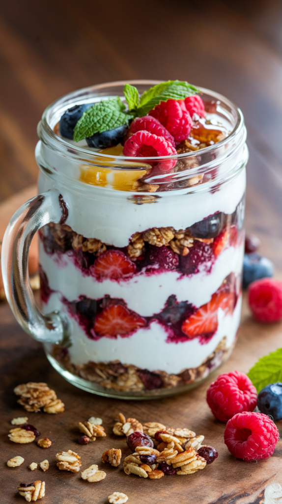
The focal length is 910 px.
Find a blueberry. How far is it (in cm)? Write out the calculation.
Pixel: (107, 138)
Edge pixels: (88, 144), (126, 130)
Span in the image = √((126 − 88)² + (144 − 130)²) = 40 px
True span ≈ 1.6 cm
Depth = focal length × true span ÷ span in the image = 910 × 1.6 ÷ 40 = 36.4 cm
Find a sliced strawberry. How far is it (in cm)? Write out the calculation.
Pixel: (208, 315)
Edge pixels: (186, 334), (233, 293)
Span in the image = √((233 − 186)² + (334 − 293)²) = 62 px
True span ≈ 2.5 cm
Depth = focal length × true span ÷ span in the image = 910 × 2.5 ÷ 62 = 36.7 cm
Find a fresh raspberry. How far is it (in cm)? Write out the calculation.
Pixel: (150, 148)
Edge pixels: (127, 140), (176, 160)
Span in the image = √((176 − 127)² + (160 − 140)²) = 53 px
True span ≈ 1.9 cm
Depth = focal length × true span ÷ span in the image = 910 × 1.9 ÷ 53 = 32.6 cm
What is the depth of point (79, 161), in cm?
34.1
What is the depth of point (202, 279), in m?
0.355
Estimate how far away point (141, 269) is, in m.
0.343
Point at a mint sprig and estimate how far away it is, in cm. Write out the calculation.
Pixel: (135, 107)
Edge pixels: (74, 128), (191, 84)
Span in the image = √((191 − 74)² + (128 − 84)²) = 125 px
True span ≈ 4.9 cm
Depth = focal length × true span ÷ span in the image = 910 × 4.9 ÷ 125 = 35.7 cm
